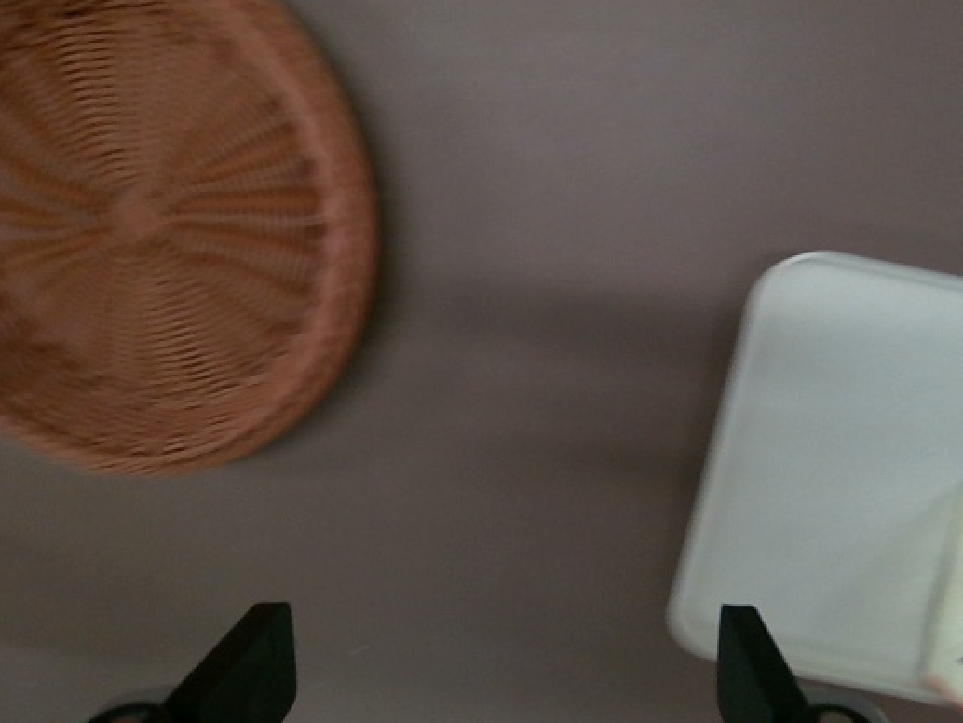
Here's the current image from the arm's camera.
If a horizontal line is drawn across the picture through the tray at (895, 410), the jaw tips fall below it.
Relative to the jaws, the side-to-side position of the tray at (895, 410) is 207 millimetres right.
